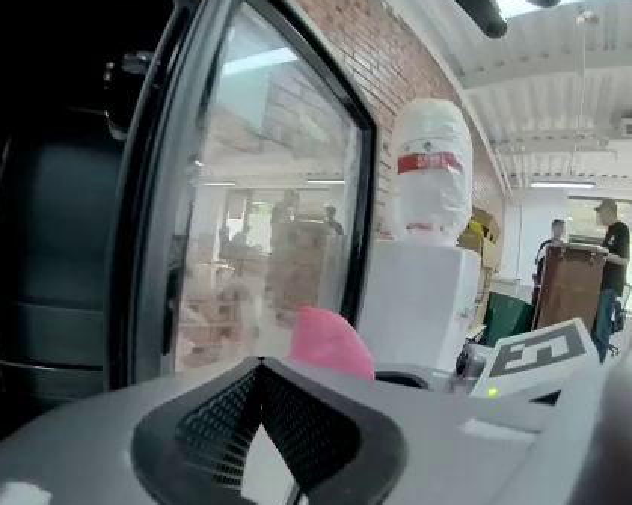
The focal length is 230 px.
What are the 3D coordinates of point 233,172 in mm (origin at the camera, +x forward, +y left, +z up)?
(189, 73, 73)

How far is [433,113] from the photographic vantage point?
64.6 cm

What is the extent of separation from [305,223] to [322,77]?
0.205 m

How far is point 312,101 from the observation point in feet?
0.909

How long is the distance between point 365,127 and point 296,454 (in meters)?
0.462

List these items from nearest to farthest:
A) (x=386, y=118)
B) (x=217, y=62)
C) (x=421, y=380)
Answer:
(x=217, y=62), (x=421, y=380), (x=386, y=118)

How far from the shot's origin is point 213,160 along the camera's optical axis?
0.549 feet

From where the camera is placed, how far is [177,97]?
9.6 centimetres

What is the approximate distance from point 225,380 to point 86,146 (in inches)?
20.30

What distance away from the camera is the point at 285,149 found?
24.9cm

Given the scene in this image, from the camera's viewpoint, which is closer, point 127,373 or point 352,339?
point 127,373

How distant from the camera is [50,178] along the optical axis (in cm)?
23.2

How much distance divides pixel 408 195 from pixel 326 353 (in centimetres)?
64.0

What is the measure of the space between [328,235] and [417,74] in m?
1.610

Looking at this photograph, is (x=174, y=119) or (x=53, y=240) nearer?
(x=174, y=119)

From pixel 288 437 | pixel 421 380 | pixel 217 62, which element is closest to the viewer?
pixel 288 437

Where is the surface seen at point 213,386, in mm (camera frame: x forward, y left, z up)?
(73, 36, -52)

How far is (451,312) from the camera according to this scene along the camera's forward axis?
56.8cm

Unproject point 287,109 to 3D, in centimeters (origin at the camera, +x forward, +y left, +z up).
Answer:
(23.8, 2.7, 16.7)

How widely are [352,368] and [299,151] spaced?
0.801 feet

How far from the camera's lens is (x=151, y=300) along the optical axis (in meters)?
0.099

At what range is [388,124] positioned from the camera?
3.432 ft

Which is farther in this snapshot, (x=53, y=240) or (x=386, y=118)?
(x=386, y=118)
